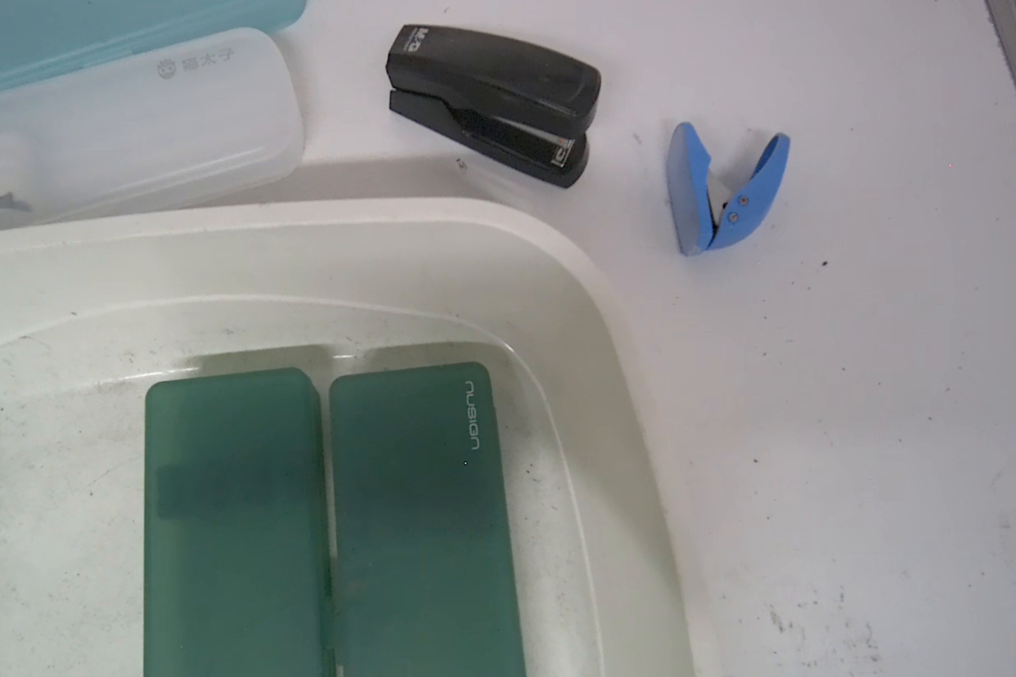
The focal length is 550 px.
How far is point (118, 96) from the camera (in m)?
0.28
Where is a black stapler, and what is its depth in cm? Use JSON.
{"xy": [491, 91], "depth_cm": 25.3}
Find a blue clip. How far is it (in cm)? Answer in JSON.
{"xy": [714, 220], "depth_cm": 25.7}
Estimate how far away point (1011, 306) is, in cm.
26.8
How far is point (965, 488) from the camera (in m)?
0.25
